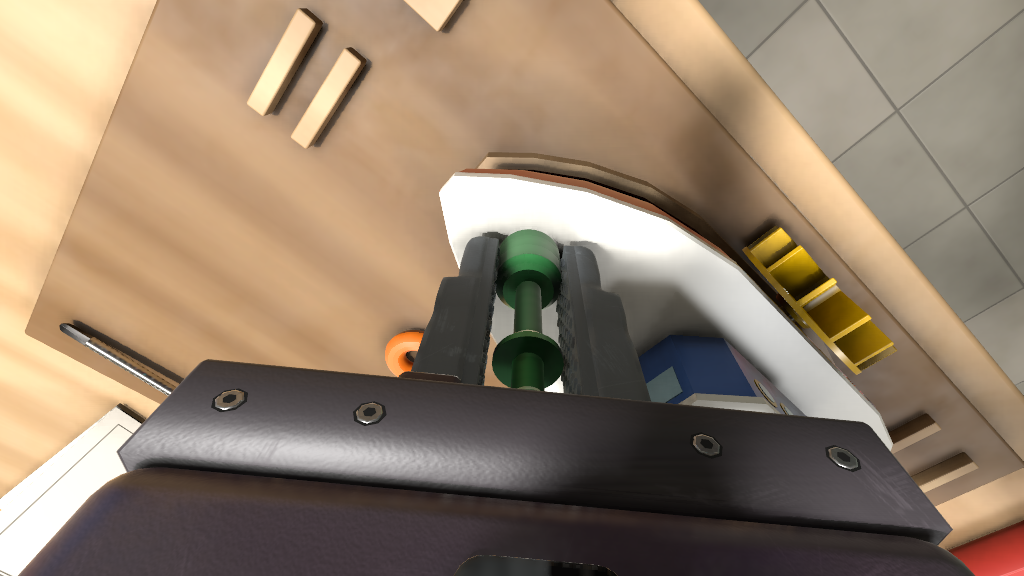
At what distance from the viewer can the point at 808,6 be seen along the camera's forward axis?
859mm

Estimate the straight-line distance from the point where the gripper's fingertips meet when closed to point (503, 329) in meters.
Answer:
0.034

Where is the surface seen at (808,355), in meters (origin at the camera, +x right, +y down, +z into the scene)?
(0.118, 0.027, 0.188)

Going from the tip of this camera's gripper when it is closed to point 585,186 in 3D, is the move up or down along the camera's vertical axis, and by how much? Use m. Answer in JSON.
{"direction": "up", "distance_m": 0.028}

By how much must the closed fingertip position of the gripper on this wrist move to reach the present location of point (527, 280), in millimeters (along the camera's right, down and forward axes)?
(-1, 5, -17)

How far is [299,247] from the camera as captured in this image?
23.3 cm

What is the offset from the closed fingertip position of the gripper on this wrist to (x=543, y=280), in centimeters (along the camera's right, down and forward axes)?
(0.4, 0.5, -1.7)

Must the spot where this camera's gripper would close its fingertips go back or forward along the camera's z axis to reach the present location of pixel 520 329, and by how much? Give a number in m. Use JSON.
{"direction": "back", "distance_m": 0.038}

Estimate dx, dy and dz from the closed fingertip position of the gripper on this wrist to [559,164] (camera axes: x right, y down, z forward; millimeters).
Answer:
(14, -45, 35)

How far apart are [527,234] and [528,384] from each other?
6.6cm

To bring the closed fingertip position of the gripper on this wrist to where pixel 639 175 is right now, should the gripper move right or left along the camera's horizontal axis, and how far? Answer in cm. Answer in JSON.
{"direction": "right", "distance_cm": 5.0}

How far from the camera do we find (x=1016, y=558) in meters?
0.324

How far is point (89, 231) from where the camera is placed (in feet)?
0.768

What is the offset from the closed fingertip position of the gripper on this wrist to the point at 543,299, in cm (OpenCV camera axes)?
(0.4, 1.1, -1.3)

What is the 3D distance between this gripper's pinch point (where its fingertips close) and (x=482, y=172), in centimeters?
3.7

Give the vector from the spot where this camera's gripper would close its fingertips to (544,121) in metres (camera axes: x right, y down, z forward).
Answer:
(0.008, -0.062, 0.035)

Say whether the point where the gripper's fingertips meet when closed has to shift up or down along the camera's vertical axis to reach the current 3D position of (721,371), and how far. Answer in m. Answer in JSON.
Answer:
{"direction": "down", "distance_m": 0.037}

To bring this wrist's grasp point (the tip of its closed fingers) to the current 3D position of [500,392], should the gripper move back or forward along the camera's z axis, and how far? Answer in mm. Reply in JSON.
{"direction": "back", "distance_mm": 87}
